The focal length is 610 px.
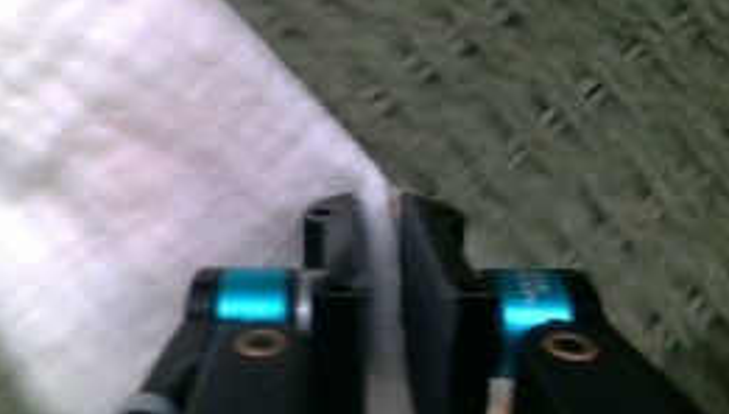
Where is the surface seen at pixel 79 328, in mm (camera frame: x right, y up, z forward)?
(-59, -25, 120)

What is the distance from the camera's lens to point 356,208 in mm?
102

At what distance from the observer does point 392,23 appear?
0.407 feet

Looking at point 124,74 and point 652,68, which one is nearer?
point 124,74

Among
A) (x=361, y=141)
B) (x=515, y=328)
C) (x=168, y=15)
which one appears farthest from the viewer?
(x=361, y=141)

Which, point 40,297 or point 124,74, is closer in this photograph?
point 124,74

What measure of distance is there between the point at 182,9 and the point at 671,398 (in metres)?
0.094

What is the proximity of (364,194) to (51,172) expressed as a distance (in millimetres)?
61

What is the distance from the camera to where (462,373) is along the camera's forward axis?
0.079 metres

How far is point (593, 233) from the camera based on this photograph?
132 mm

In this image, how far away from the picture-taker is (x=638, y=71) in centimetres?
12.6

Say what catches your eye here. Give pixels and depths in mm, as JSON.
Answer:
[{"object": "white cloth", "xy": [74, 163], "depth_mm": 112}]

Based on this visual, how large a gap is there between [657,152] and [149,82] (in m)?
0.102

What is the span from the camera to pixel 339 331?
0.257ft

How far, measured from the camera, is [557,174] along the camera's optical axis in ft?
0.426

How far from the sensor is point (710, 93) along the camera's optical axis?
0.127m

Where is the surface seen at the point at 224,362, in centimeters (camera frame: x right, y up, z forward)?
(-1.6, -1.7, 6.6)

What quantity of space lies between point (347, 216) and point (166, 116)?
1.54 inches
